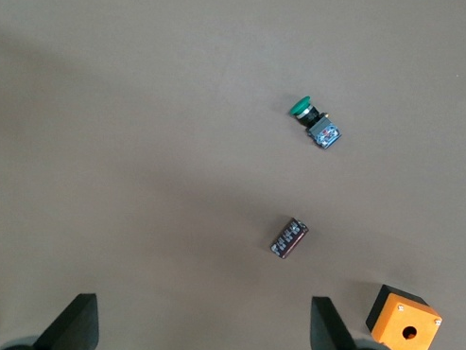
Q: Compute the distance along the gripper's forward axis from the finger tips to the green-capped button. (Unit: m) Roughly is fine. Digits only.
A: 0.40
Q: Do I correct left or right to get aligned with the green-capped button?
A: right
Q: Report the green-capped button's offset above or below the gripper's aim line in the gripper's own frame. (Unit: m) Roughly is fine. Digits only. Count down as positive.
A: -0.09
